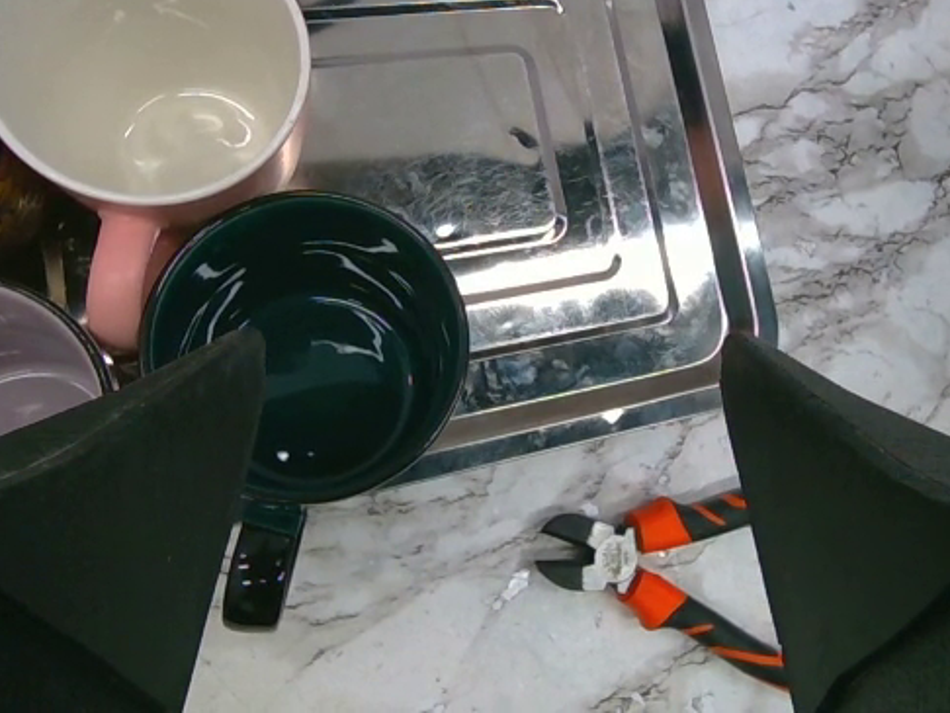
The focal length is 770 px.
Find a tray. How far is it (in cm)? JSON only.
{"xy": [517, 88], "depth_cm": 33.8}
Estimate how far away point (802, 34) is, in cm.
38.6
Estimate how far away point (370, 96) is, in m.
0.319
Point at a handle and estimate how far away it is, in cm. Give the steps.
Location: (266, 551)
Edges: (246, 628), (277, 505)
Size in pixels = √((277 − 246)² + (628 − 505)²) = 127 px
Physical size ≈ 3.5 cm
Distance from the camera = focal length × physical size ÷ size in pixels = 770 × 3.5 ÷ 127 = 21.2 cm
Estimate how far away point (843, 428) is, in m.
0.095
